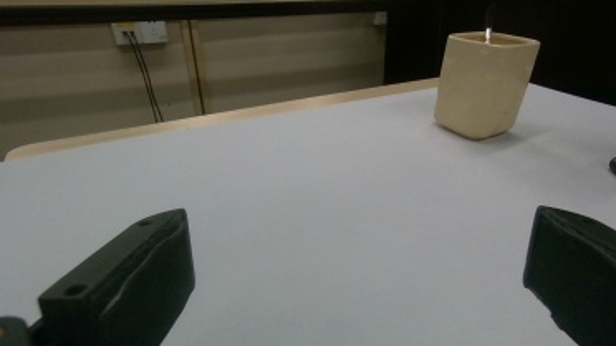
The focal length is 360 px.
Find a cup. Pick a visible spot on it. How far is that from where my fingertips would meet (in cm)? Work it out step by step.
Where the fingertips would meet: at (353, 222), depth ≈ 11.4 cm
Cup: at (487, 68), depth ≈ 38.4 cm
Ahead = object depth − fingertip depth = 38.4 − 11.4 = 27.0 cm
Right of the fingertips ≈ 16.7 cm
Down from the fingertips ≈ -14.8 cm
Straight-line distance = √(ahead² + right² + down²) = √(27.0² + 16.7² + (-14.8)²) = 35.0 cm
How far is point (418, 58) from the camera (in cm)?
143.2
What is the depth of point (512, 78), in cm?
39.5
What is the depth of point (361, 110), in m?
0.510
